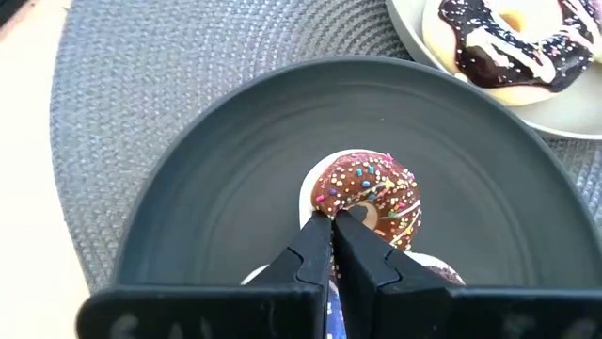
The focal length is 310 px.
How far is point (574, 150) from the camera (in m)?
0.168
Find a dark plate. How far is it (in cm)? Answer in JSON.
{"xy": [506, 227], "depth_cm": 14.6}
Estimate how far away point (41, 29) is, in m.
0.162
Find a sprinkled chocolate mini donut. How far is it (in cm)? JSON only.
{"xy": [362, 178], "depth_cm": 10.3}
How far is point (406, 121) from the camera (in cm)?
15.0
